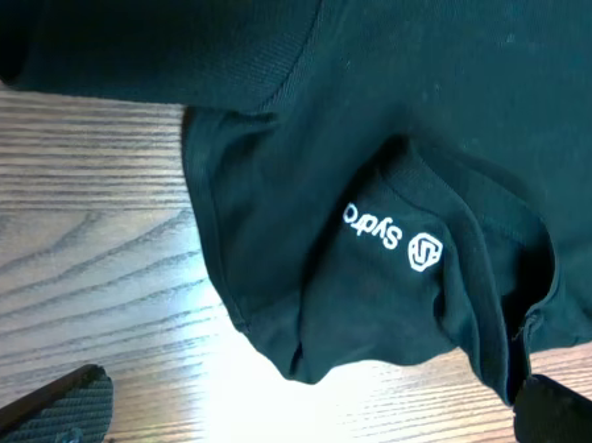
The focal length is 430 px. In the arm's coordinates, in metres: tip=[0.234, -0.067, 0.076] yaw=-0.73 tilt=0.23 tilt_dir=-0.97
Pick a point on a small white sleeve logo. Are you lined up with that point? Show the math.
Small white sleeve logo: pixel (425, 245)
Spot straight below the gripper: (266, 218)
Error right in the picture ≈ 0.064 m
Error up in the picture ≈ -0.013 m
Picture right, in the arm's axes = (cos(yaw), sin(yaw)) = (cos(-0.73), sin(-0.73)) = (0.745, -0.667)
Picture up, in the arm's axes = (-sin(yaw), cos(yaw)) = (0.667, 0.745)
Move = error right × picture right + error up × picture up = 0.064 × (0.745, -0.667) + (-0.013) × (0.667, 0.745) = (0.039, -0.052) m
New position = tip + move = (0.234, -0.067) + (0.039, -0.052) = (0.273, -0.119) m
Distance to move = √(0.039² + (-0.052)²) = 0.065 m
Lined up (within 0.02 m)? 0.065 ≥ 0.02, so no
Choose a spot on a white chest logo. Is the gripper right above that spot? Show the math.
White chest logo: pixel (365, 223)
Spot straight below the gripper: (266, 218)
Error right in the picture ≈ 0.039 m
Error up in the picture ≈ -0.003 m
Picture right, in the arm's axes = (cos(yaw), sin(yaw)) = (cos(-0.73), sin(-0.73)) = (0.745, -0.667)
Picture up, in the arm's axes = (-sin(yaw), cos(yaw)) = (0.667, 0.745)
Move = error right × picture right + error up × picture up = 0.039 × (0.745, -0.667) + (-0.003) × (0.667, 0.745) = (0.027, -0.028) m
New position = tip + move = (0.234, -0.067) + (0.027, -0.028) = (0.261, -0.095) m
Distance to move = √(0.027² + (-0.028)²) = 0.039 m
Lined up (within 0.02 m)? 0.039 ≥ 0.02, so no
